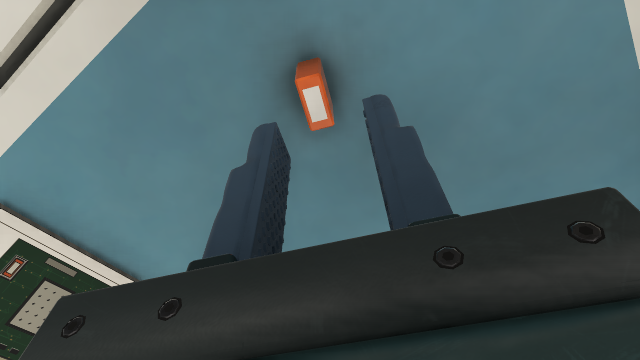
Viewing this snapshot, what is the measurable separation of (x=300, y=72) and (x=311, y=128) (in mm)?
28

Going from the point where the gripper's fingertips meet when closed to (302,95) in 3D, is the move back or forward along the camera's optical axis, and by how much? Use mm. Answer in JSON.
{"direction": "forward", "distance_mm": 24}

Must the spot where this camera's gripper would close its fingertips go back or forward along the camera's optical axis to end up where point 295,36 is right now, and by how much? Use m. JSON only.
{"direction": "forward", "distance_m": 0.033}

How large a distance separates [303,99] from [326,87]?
1.8 cm

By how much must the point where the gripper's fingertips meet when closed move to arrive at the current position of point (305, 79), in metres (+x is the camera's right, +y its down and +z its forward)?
(-0.009, -0.027, 0.019)

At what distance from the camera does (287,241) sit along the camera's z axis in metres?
0.271

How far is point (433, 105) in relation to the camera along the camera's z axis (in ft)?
0.680

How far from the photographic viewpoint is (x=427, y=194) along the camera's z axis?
0.089 m

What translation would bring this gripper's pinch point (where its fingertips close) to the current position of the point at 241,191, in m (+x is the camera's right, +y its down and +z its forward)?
(-0.027, 0.024, -0.038)

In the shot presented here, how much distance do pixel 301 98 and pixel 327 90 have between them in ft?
0.065

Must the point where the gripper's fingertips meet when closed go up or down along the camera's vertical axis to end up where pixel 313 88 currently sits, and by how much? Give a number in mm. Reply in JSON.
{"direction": "up", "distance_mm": 23}

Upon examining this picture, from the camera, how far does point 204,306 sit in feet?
0.211

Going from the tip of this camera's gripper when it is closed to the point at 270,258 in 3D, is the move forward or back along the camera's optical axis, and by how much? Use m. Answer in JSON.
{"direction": "back", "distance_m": 0.082}

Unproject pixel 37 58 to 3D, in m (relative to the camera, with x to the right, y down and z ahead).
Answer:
(-0.149, -0.064, 0.189)

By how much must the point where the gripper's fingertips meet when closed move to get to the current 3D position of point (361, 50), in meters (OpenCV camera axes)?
(0.020, -0.047, 0.037)

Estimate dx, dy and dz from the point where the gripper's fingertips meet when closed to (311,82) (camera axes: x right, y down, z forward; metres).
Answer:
(-0.006, -0.026, 0.020)

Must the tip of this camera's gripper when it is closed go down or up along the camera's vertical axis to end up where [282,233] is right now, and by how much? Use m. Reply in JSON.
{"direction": "down", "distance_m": 0.039}

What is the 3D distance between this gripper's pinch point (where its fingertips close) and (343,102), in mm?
60

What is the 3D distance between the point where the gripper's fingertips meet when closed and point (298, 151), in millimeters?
75

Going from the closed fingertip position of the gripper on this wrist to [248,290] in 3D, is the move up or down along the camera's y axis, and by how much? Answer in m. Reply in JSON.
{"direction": "down", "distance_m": 0.041}
